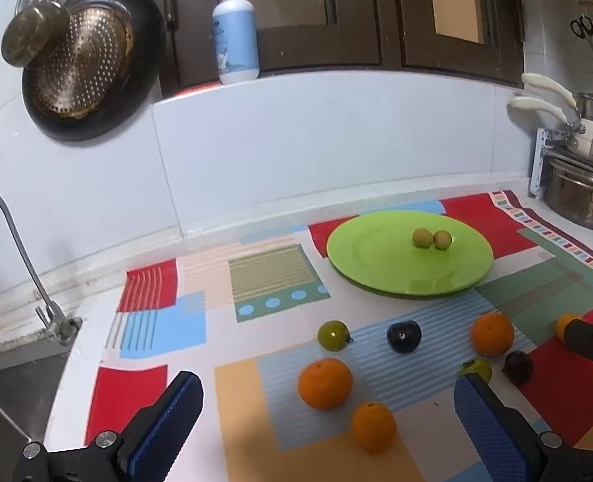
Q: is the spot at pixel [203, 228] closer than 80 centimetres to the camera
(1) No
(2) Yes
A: 2
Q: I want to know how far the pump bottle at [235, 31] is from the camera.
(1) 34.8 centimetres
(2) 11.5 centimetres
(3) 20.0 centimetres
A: 1
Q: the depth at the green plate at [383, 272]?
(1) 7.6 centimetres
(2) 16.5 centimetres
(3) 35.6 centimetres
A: 3
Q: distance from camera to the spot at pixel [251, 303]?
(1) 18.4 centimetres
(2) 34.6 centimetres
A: 2
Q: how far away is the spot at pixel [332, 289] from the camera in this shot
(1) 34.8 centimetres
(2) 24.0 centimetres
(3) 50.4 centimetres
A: 1
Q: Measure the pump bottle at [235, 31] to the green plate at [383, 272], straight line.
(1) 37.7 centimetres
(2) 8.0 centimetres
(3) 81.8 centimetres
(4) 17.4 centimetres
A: 1
